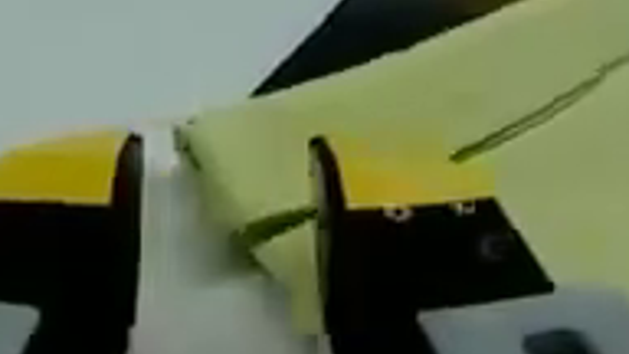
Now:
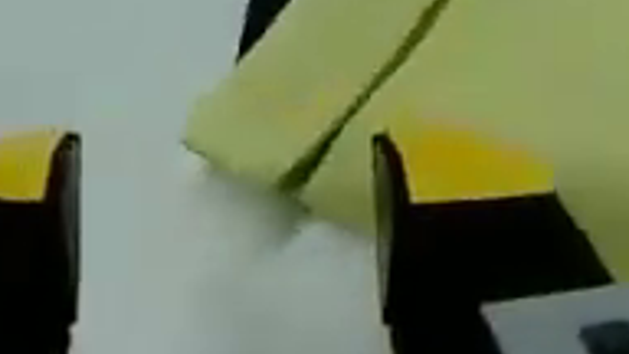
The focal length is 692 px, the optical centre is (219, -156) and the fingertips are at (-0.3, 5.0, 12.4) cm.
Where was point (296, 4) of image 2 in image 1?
[329, 84]
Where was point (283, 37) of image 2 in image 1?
[305, 104]
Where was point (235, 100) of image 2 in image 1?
[244, 132]
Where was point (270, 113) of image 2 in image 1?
[266, 159]
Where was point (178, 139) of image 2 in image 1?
[176, 134]
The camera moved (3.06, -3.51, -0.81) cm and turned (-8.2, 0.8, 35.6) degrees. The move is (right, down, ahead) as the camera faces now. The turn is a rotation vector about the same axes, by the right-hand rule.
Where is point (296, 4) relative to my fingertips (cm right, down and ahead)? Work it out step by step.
In image 1: (329, 84)
Lens distortion: large, but it mostly cancels out here
Without the rotation = (329, 84) rotated by (8.2, -0.8, -35.6) degrees = (403, -118)
Parallax in y = -118 - 4 = -122 px
Pixels from centre = -118 - (-156) = 38 px
Depth = (focal length * move down - pixels from centre * move ahead) / parallax = (692 * (-3.51) - 38 * (-0.81)) / (-122) = (-2428.92 - (-30.78)) / (-122) = -2398.14 / (-122) = 19.7 cm
Right of the camera ≈ 2.3 cm
Down from the camera ≈ 4.7 cm
From the fingertips = (right, down, depth) - fingertips = (2.3, 4.7, 19.7) - (-0.3, 5.0, 12.4) = (2.6, -0.3, 7.3) cm
Would closing now pinch that exact spot? no
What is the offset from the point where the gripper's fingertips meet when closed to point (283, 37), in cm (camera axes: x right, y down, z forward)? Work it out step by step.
In image 1: (305, 104)
Lens distortion: large, but it mostly cancels out here
Without the rotation = (305, 104) rotated by (8.2, -0.8, -35.6) degrees = (394, -89)
Parallax in y = -89 - 37 = -126 px
Pixels from centre = -89 - (-156) = 67 px
Depth = (focal length * move down - pixels from centre * move ahead) / parallax = (692 * (-3.51) - 67 * (-0.81)) / (-126) = (-2428.92 - (-54.27)) / (-126) = -2374.65 / (-126) = 18.8 cm
Right of the camera = (x - centre x) * depth / focal length = (283 - 219) * 18.8 / 692 = 1.7 cm
Down from the camera = (y - centre y) * depth / focal length = (37 - (-156)) * 18.8 / 692 = 5.2 cm
From the fingertips = (right, down, depth) - fingertips = (1.7, 5.2, 18.8) - (-0.3, 5.0, 12.4) = (2.0, 0.2, 6.4) cm
Would closing now pinch that exact spot? no
